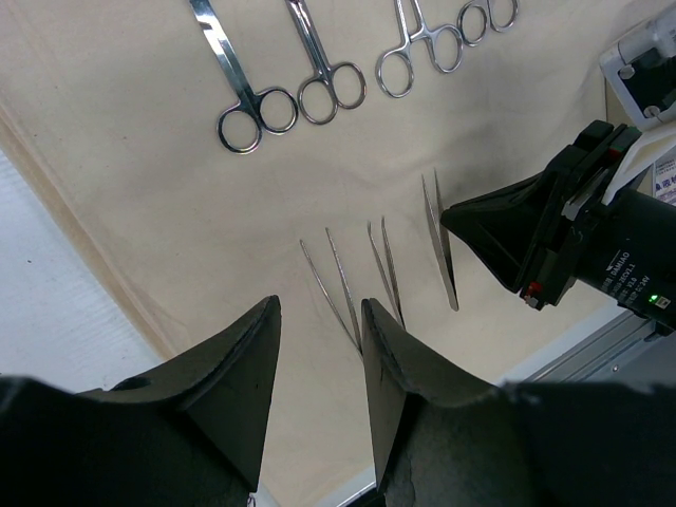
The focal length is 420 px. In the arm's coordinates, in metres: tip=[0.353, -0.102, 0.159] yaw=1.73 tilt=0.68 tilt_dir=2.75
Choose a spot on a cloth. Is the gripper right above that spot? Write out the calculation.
Cloth: at (188, 227)
Spot straight below the gripper: (248, 220)
Gap right in the image ~ -0.038 m
Gap up in the image ~ -0.002 m
Image right, in the arm's axes = (cos(yaw), sin(yaw)) = (cos(1.73), sin(1.73)) = (-0.159, 0.987)
Image up, in the arm's axes = (-sin(yaw), cos(yaw)) = (-0.987, -0.159)
Move = gap right * image right + gap up * image up = -0.038 * (-0.159, 0.987) + (-0.002) * (-0.987, -0.159) = (0.008, -0.037) m
New position = tip + move = (0.353, -0.102) + (0.008, -0.037) = (0.361, -0.139) m
Length of the move = sqrt(0.008**2 + (-0.037)**2) = 0.038 m
Lined up (within 0.02 m)? 0.038 >= 0.02, so no
